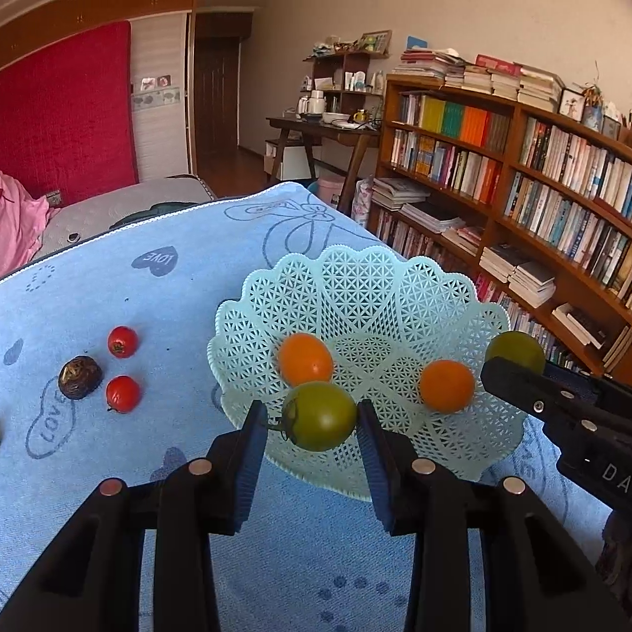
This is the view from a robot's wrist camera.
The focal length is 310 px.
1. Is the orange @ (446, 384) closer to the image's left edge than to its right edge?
no
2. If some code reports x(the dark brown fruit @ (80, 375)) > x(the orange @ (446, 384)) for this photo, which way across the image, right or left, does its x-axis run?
left
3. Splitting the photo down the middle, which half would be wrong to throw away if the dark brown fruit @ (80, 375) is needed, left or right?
left
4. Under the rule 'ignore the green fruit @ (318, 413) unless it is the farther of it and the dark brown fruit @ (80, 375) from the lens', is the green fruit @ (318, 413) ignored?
yes
